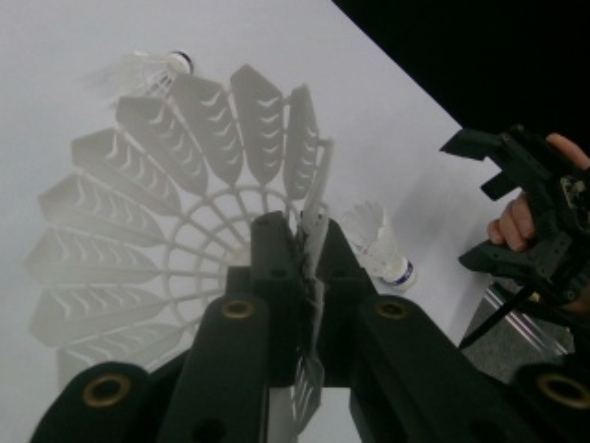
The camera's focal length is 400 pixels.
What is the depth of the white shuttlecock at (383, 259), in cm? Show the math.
Actual size ≈ 7.9 cm
Edges: (356, 206), (399, 289)
Size in pixels = √((399 − 356)² + (289 − 206)²) = 93 px
Depth = focal length × actual size ÷ size in pixels = 400 × 7.9 ÷ 93 = 34.0 cm
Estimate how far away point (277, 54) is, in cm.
41.9
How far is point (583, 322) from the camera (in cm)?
34.5
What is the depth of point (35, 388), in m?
0.226
